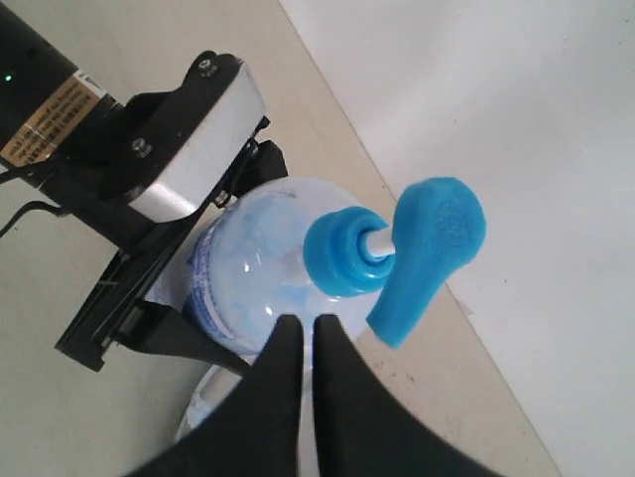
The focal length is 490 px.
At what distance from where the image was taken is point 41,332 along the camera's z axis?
310mm

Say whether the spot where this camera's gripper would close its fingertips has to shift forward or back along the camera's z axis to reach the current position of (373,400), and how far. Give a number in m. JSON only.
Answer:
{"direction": "back", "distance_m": 0.041}

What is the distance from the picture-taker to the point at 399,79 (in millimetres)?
510

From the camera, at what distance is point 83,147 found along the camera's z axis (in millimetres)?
210

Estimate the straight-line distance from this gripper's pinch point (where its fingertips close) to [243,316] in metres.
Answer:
0.092

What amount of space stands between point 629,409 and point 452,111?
32.7cm

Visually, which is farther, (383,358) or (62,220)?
(383,358)

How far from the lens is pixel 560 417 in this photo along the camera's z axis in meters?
0.519

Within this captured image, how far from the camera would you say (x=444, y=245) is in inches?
5.64

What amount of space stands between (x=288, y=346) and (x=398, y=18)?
457 millimetres

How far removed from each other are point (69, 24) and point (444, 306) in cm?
45.5

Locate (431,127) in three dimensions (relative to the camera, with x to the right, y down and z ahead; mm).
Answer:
(118, -92, 503)

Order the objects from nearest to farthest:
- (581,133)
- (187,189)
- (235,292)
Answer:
(187,189), (235,292), (581,133)

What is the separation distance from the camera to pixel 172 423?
1.087ft

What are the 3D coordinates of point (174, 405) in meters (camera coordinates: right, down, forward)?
(-0.097, 0.129, 0.337)

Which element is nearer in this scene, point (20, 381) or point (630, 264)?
point (20, 381)

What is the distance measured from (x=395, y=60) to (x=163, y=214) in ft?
1.270

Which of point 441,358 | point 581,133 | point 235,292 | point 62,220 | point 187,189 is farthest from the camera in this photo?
point 441,358

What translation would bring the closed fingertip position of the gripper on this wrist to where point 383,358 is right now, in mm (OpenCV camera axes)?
(64, 101, 341)

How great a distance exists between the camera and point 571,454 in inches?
20.69

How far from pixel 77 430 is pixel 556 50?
44.1cm

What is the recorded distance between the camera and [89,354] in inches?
8.32

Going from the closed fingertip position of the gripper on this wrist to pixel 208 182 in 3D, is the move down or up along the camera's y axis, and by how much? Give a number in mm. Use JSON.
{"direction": "up", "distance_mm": 45}

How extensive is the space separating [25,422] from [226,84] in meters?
0.237

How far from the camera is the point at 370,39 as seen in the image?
20.37 inches

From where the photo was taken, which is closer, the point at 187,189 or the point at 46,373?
the point at 187,189

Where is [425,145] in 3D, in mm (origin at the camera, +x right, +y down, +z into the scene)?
(115, -76, 516)
